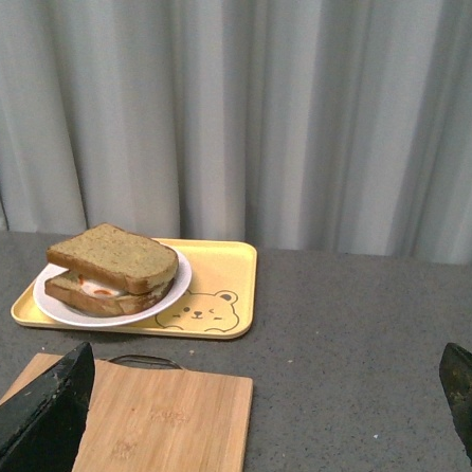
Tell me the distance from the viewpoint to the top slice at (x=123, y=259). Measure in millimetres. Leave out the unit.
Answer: 524
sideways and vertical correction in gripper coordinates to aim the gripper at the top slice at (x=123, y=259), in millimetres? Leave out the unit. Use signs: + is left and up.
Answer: 134, -194
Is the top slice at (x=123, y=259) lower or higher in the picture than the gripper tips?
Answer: higher
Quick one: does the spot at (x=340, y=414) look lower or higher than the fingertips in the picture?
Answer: lower
